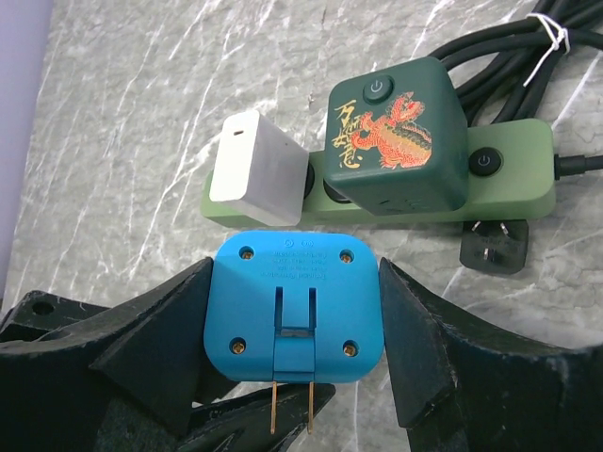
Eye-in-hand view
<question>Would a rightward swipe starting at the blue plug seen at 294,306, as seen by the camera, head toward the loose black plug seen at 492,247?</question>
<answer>yes</answer>
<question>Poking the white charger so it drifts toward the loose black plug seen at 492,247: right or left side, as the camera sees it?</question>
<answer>left</answer>
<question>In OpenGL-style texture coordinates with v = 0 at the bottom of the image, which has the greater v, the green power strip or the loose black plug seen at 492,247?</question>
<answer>the green power strip</answer>
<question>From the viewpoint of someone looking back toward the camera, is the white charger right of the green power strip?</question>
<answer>yes</answer>
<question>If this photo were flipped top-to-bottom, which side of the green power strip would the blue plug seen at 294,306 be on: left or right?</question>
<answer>left</answer>
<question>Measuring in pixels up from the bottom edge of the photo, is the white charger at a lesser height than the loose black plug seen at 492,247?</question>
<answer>no</answer>
